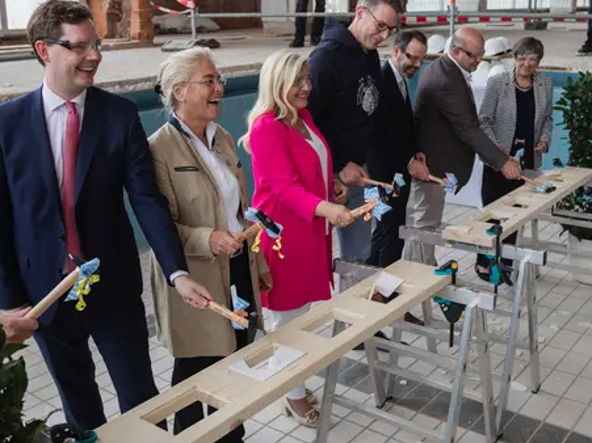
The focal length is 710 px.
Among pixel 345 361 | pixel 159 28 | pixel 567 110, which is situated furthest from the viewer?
pixel 159 28

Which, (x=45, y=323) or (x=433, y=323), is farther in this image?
(x=433, y=323)

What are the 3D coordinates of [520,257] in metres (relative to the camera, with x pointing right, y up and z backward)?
(0.97, -0.16, -3.08)

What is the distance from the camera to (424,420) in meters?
3.18

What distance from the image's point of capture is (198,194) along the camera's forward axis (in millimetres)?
2472

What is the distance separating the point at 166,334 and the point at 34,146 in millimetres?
812

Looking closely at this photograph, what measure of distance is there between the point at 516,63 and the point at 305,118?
1.98 metres

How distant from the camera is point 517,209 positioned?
140 inches

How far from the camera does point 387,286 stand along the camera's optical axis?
2569 millimetres

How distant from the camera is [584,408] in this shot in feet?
10.7

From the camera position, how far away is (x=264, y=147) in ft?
9.31

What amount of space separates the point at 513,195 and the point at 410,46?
3.23 feet

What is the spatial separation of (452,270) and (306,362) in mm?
864

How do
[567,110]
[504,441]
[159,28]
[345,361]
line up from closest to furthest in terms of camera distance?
[504,441] < [345,361] < [567,110] < [159,28]

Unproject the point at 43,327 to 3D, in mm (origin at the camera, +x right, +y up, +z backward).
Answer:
(-796, -333, -2247)

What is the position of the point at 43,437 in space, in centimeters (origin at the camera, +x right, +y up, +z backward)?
(-55, -47, -156)

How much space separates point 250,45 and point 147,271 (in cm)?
419

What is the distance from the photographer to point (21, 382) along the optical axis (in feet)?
4.12

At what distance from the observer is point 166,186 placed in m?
2.46

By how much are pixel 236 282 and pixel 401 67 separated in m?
1.85

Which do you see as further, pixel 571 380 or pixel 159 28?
pixel 159 28

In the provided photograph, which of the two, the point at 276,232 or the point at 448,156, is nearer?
the point at 276,232

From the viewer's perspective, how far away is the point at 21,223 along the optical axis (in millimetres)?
2173
